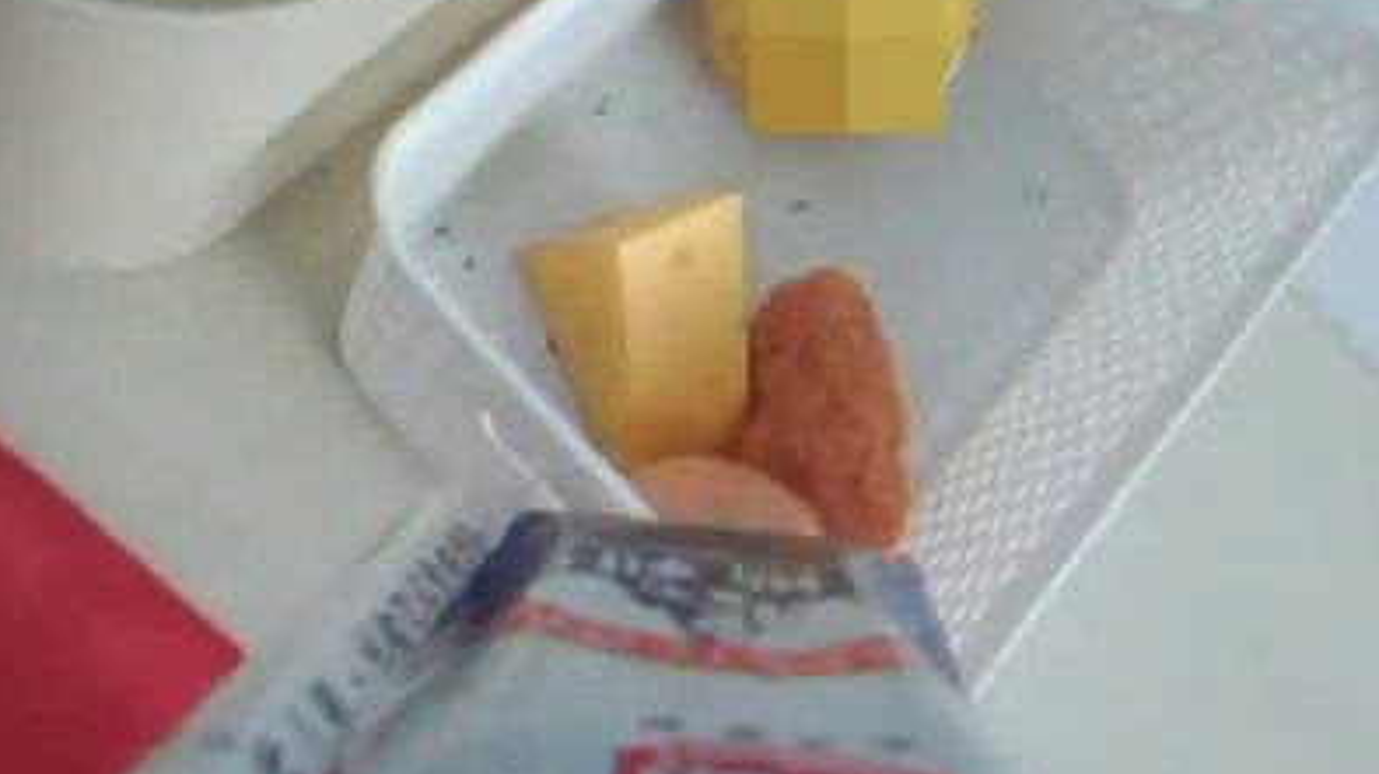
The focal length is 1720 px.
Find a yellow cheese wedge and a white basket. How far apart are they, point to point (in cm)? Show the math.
Yellow cheese wedge: at (645, 295), depth ~ 36.7 cm
White basket: at (1174, 103), depth ~ 43.8 cm
Difference in the image plane ~ 14.4 cm
Depth difference = 43.8 - 36.7 = 7.1 cm
Distance = sqrt(difference in the image plane**2 + depth difference**2) = sqrt(14.4**2 + 7.1**2) = 16.1 cm
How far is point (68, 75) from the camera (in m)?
0.26
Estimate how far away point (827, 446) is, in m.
0.39
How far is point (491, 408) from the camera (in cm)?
32.4
